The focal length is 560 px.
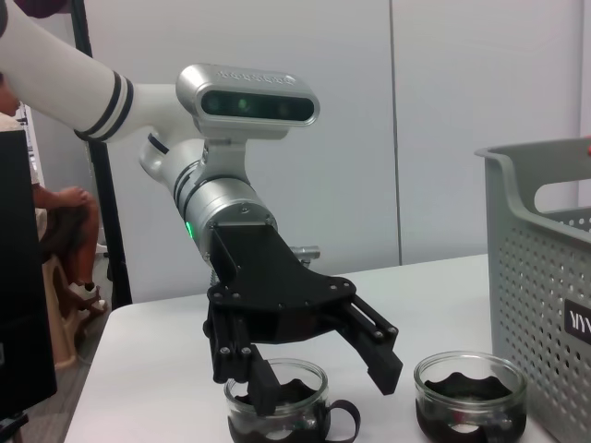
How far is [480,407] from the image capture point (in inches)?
14.76

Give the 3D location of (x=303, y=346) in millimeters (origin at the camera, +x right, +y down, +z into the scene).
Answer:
(2, 129, 583)

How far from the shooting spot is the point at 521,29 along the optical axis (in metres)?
0.792

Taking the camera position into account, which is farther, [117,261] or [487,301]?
[117,261]

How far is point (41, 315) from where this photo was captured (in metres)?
0.761

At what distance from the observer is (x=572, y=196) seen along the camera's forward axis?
33.88 inches

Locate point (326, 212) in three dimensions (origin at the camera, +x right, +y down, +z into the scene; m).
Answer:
(0.037, -0.015, 0.826)

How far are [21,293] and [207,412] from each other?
373mm

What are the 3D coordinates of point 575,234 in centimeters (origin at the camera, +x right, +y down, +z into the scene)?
(16.2, 0.7, 33.4)

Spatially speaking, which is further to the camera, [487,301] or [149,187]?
[149,187]

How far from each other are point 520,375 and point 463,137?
1.591 ft

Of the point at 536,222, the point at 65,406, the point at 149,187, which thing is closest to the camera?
the point at 536,222

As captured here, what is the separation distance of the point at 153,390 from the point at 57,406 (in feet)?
4.415

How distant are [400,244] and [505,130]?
0.743ft

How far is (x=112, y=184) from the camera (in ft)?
2.515

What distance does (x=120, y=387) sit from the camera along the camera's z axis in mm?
535

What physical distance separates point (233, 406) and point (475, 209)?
0.576 m

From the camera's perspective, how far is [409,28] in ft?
2.546

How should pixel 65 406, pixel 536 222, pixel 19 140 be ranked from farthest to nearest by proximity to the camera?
pixel 65 406, pixel 19 140, pixel 536 222

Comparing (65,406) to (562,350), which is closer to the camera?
(562,350)

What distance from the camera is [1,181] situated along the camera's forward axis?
0.646 m

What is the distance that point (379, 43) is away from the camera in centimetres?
77.6

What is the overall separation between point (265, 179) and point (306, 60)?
173mm
